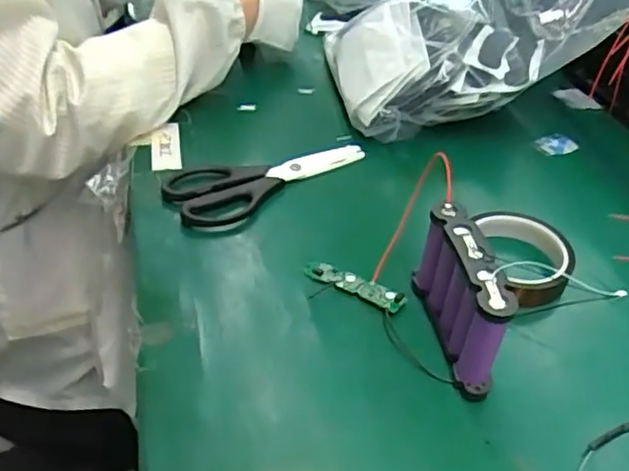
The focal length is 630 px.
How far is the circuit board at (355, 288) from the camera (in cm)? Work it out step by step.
Edges: (306, 267), (402, 306)
Physical size ≈ 7.8 cm
Size in the image = √((402 − 306)² + (306 − 267)²) = 104 px
Distance from the camera = focal length × physical size ÷ size in the image = 630 × 7.8 ÷ 104 = 47.2 cm
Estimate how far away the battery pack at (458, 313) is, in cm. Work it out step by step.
Edges: (437, 203), (480, 399)
Physical size ≈ 13.4 cm
Size in the image = √((480 − 437)² + (399 − 203)²) = 201 px
Distance from the camera = focal length × physical size ÷ size in the image = 630 × 13.4 ÷ 201 = 42.0 cm
